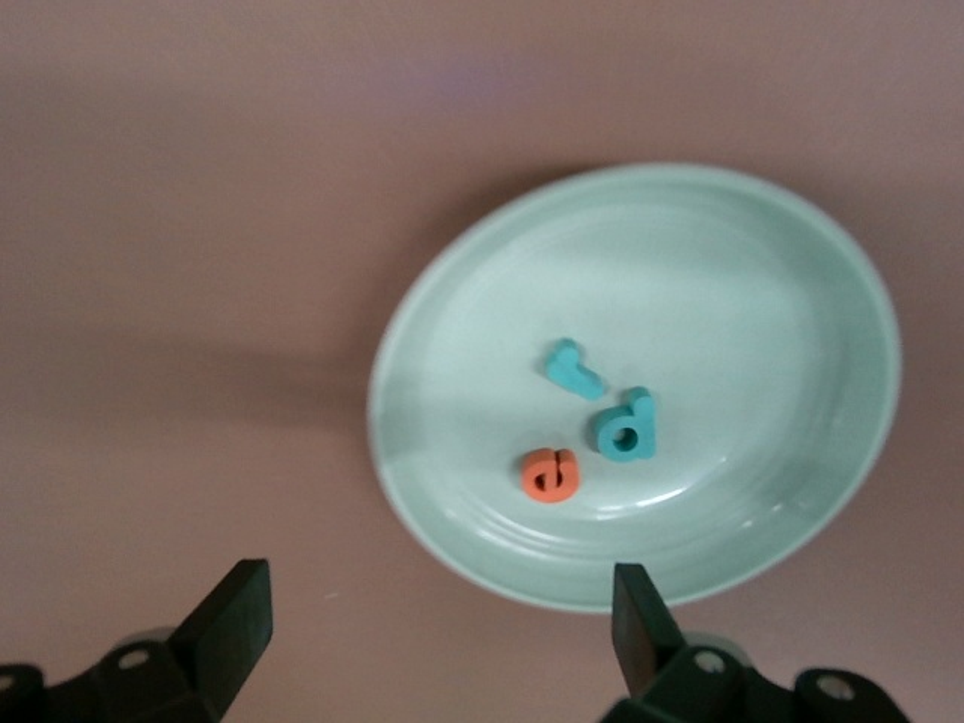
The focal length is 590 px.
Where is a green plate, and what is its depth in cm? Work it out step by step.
Pixel: (784, 271)
Edge pixels: (369, 416), (899, 359)
Span in the image = √((899 − 369)² + (416 − 359)²) = 533 px
True span ≈ 19.8 cm
Distance from the camera = focal length × true span ÷ span in the image = 590 × 19.8 ÷ 533 = 21.9 cm
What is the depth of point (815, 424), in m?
0.241
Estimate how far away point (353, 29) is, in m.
0.191
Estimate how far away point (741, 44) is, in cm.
19.1
